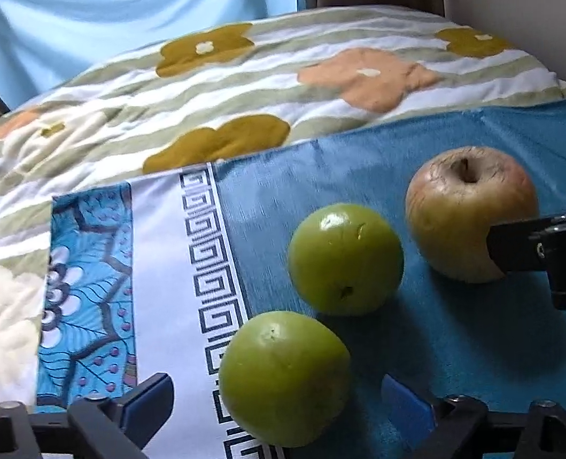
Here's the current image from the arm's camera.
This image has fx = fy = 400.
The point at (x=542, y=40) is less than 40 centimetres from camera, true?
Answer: No
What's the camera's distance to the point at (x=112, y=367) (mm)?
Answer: 191 millimetres
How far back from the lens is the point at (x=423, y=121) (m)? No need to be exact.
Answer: 0.32 metres
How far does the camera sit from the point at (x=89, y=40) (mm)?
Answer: 1237 millimetres
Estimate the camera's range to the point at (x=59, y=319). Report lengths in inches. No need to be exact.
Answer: 9 inches
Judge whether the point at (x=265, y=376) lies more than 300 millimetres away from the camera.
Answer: No
